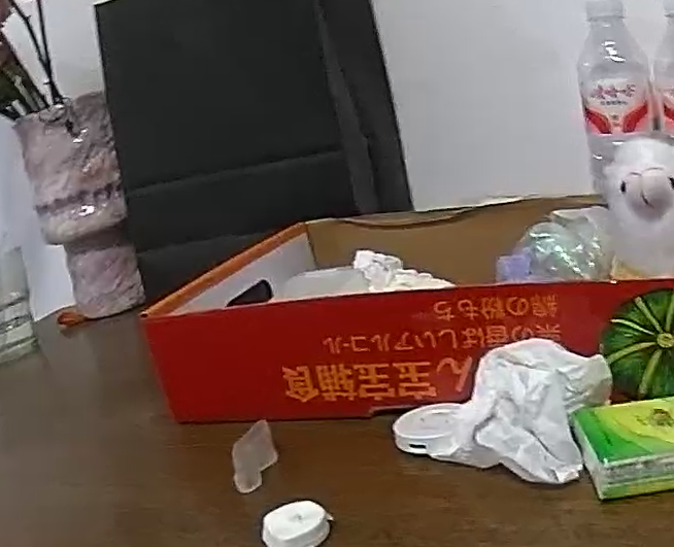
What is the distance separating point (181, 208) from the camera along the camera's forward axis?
2.331 feet

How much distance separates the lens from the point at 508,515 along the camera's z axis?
0.925 ft

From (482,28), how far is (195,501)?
0.496 metres

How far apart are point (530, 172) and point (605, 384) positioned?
398 millimetres

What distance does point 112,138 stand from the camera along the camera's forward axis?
0.727m

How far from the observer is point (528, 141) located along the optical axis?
67.8 cm

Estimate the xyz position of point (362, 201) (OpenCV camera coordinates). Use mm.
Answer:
(20, -61, 640)

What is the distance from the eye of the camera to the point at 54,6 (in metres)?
0.840

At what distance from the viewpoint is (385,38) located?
70.3cm

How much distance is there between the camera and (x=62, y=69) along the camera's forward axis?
0.863 meters

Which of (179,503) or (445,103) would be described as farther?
(445,103)

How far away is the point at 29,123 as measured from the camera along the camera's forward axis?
74.0 centimetres

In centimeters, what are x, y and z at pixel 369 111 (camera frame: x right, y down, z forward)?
(2.6, -14.6, 67.9)

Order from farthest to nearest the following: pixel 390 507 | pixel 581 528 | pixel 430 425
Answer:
pixel 430 425, pixel 390 507, pixel 581 528

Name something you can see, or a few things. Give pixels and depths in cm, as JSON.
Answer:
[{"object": "small white case", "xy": [295, 528], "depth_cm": 29.0}, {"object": "white alpaca plush", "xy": [648, 206], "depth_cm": 38.0}, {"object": "green tissue pack", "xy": [664, 446], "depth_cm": 27.2}, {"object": "red cardboard box", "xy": [442, 355], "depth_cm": 36.5}, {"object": "crumpled white wrapper", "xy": [530, 407], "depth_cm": 30.2}]

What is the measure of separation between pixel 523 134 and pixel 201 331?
1.274ft

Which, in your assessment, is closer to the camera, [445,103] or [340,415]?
[340,415]

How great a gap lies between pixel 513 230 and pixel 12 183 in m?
0.686
